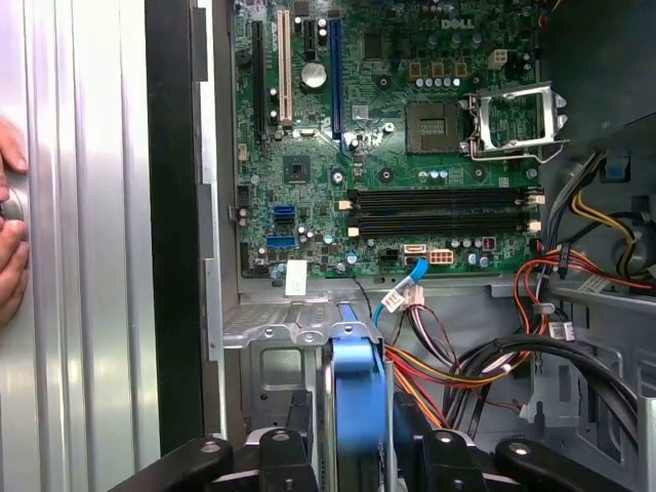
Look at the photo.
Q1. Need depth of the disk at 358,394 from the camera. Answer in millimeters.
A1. The depth is 185 millimeters.

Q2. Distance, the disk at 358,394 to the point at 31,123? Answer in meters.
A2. Close to 0.352 meters.

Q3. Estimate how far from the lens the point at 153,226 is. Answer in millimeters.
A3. Roughly 168 millimeters from the viewpoint.

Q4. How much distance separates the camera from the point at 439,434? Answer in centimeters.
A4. 11.2 centimeters.

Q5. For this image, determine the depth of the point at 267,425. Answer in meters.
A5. The point at 267,425 sits about 0.339 meters away.

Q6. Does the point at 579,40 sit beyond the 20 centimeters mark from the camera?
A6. yes

